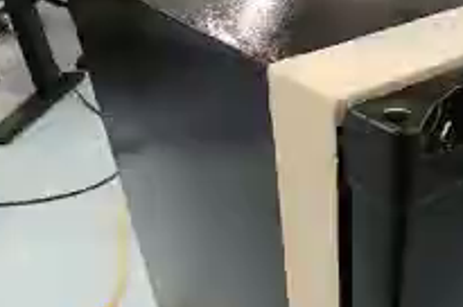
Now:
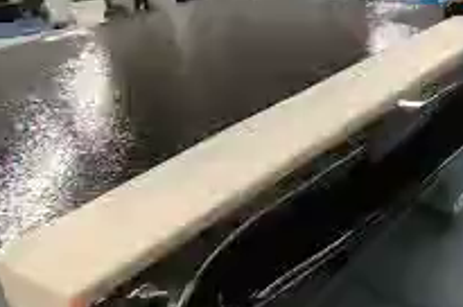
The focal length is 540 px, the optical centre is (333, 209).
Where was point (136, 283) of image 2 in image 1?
[383, 100]
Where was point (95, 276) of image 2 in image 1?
[355, 89]
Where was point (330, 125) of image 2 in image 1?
out of view
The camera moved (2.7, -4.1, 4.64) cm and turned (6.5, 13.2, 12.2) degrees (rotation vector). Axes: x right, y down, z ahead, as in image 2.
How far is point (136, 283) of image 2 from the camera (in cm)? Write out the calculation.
Match in image 1: (383, 100)
Lens distortion: small
Corrected for the turn = (383, 100) rotated by (-6.5, -13.2, -12.2) degrees = (241, 167)
Shift in y = 167 - 283 = -116 px
Pixels from centre = 167 - 209 = -42 px
Depth = (focal length · move down - pixels from centre · move ahead) / shift = (540 · (-4.1) - (-42) · 4.64) / (-116) = (-2214 - (-194.88)) / (-116) = -2019.12 / (-116) = 17.4 cm
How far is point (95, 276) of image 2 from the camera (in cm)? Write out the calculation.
Match in image 1: (355, 89)
Lens distortion: small
Corrected for the turn = (355, 89) rotated by (-6.5, -13.2, -12.2) degrees = (211, 161)
Shift in x = 211 - 95 = 116 px
Pixels from centre = 211 - 333 = -122 px
Depth = (focal length · move right - pixels from centre · move ahead) / shift = (540 · 2.7 - (-122) · 4.64) / 116 = (1458 - (-566.08)) / 116 = 2024.08 / 116 = 17.4 cm
